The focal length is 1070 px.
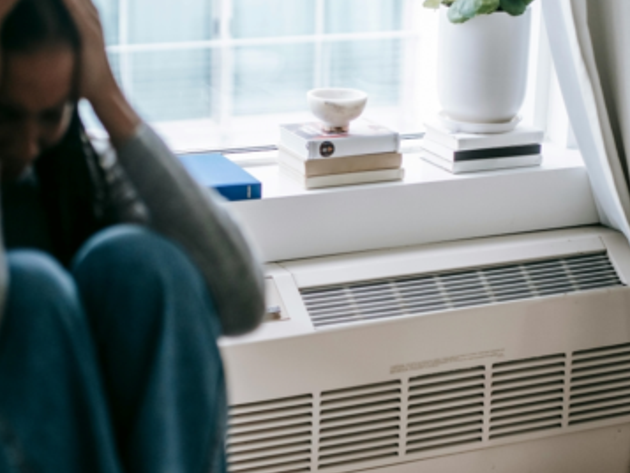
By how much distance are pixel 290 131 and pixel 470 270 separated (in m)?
0.44

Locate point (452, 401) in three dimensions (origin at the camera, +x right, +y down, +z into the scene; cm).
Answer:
(26, 32, 203)

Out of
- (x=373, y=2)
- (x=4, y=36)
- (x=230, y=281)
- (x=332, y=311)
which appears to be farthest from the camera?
(x=373, y=2)

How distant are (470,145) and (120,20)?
730 millimetres

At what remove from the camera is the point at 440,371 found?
199 centimetres

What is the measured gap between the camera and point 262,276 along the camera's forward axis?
2.94 ft

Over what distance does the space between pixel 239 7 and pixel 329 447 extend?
0.92 m

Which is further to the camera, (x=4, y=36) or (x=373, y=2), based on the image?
(x=373, y=2)

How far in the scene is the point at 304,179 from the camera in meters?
2.01

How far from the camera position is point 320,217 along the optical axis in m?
2.01

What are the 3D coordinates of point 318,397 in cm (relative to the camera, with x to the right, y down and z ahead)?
(1, 29, 190)

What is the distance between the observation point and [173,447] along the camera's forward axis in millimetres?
775

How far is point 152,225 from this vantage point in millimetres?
864

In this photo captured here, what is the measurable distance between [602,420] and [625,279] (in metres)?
0.30

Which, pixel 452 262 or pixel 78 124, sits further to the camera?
pixel 452 262

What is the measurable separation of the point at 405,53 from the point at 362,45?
0.36 ft

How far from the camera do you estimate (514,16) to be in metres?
2.10

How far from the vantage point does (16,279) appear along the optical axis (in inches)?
28.9

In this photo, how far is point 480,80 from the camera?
2.12m

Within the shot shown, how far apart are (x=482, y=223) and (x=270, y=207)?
0.47 meters

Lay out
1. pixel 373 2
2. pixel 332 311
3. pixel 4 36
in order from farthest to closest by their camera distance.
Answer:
pixel 373 2
pixel 332 311
pixel 4 36

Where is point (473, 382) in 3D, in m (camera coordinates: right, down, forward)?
(0.30, 0.28, 2.03)
